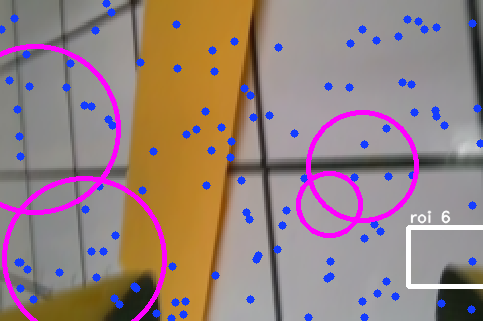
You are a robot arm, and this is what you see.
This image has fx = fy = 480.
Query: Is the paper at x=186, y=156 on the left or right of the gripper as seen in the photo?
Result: left
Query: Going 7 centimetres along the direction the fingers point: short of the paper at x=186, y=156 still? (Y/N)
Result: Y
